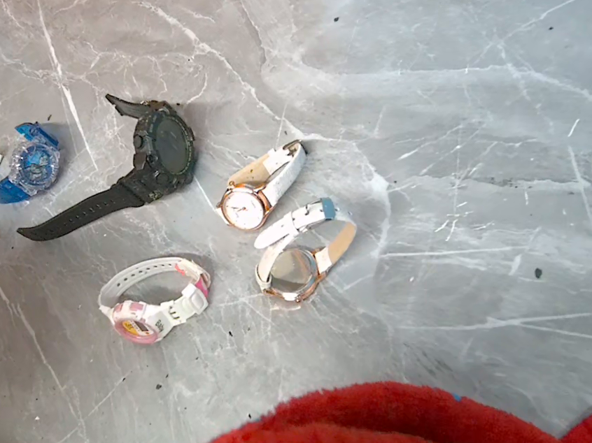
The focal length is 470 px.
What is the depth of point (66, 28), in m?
0.523
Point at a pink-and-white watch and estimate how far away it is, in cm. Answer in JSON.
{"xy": [140, 319], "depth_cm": 27.0}
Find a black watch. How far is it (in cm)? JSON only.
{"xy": [163, 136], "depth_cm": 31.6}
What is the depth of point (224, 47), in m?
0.402
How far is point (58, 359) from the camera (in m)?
0.315
